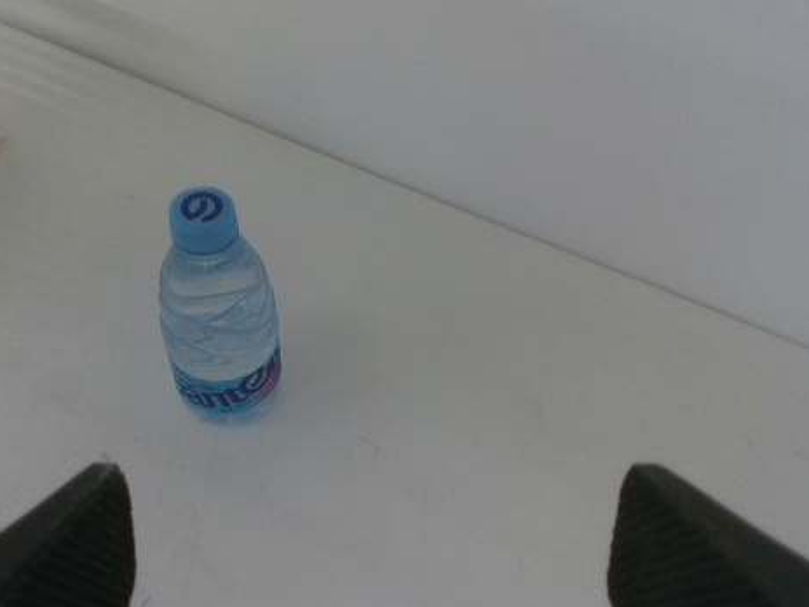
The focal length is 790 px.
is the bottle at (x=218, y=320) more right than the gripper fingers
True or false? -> false
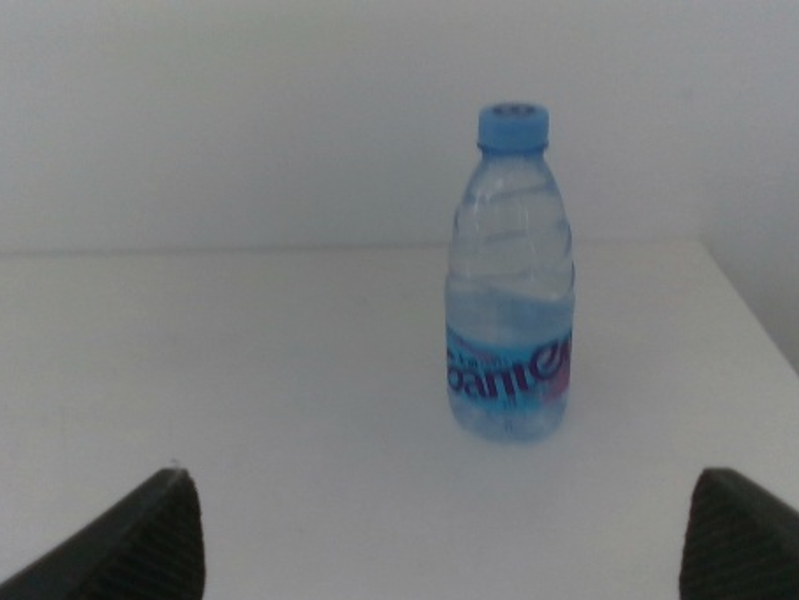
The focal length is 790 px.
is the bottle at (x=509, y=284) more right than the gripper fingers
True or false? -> true
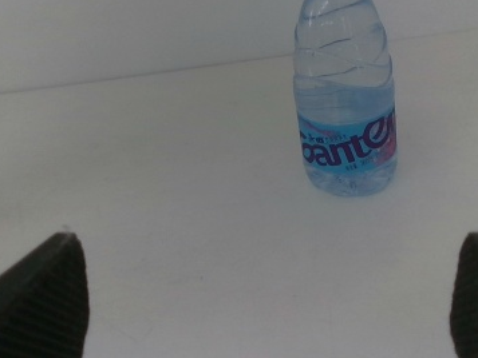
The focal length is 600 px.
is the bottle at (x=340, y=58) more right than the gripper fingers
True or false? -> true
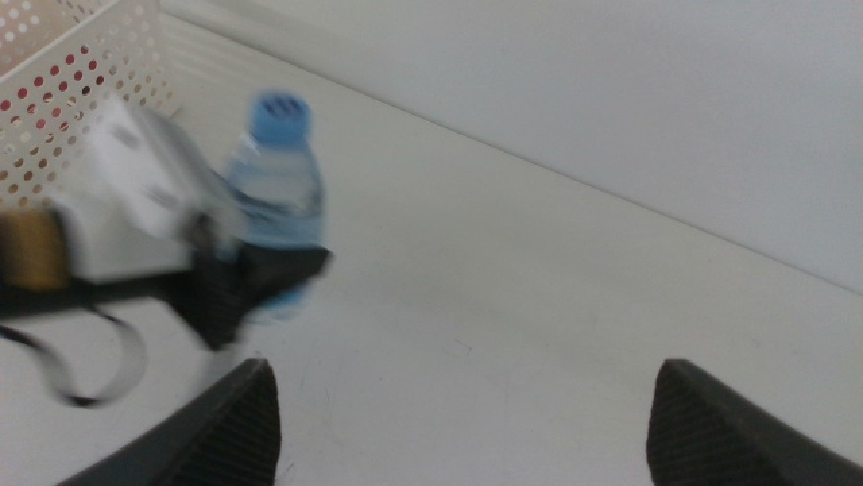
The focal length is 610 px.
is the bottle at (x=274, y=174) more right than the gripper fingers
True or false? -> false
